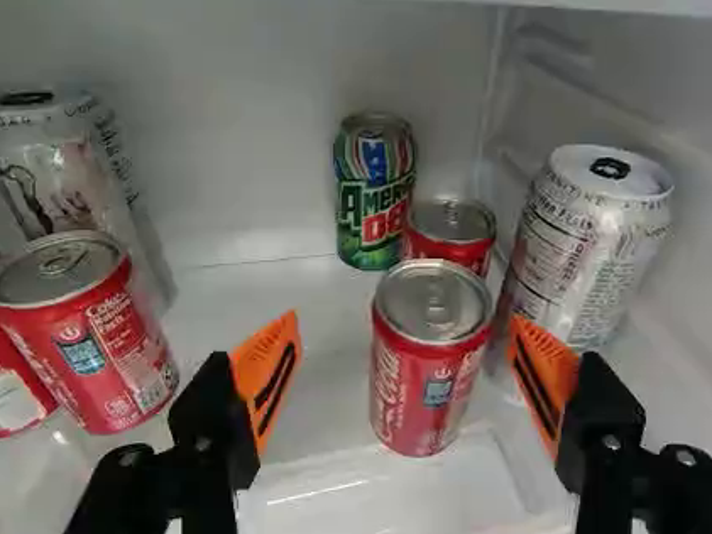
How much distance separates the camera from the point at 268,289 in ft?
1.185

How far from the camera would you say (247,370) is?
143 mm

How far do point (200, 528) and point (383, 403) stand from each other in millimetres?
118

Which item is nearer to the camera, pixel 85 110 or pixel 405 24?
pixel 85 110

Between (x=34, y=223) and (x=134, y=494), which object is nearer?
(x=134, y=494)

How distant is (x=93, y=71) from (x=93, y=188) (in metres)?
0.105

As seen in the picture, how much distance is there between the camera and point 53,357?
20.1cm

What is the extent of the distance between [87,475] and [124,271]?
0.399 ft

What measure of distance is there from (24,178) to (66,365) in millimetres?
100

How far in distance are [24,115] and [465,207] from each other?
0.237 m

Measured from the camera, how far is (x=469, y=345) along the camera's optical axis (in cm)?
17.0

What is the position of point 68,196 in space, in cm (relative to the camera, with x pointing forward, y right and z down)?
(23.5, -15.3, -3.8)

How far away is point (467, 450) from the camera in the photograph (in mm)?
252

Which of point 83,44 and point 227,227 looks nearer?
point 83,44

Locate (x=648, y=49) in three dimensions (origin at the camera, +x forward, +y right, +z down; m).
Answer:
(0.184, 0.148, -0.110)

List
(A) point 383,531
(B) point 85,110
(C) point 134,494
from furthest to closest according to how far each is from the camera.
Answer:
1. (A) point 383,531
2. (B) point 85,110
3. (C) point 134,494

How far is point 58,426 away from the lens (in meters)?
0.255

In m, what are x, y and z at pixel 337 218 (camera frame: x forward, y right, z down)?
(0.344, -0.014, -0.040)

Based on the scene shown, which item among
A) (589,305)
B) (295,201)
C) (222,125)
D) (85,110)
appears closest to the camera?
(589,305)

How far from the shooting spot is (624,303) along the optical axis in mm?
192

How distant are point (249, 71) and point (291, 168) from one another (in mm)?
79

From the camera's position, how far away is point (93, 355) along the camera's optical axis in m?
0.208

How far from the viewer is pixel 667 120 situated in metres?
0.177
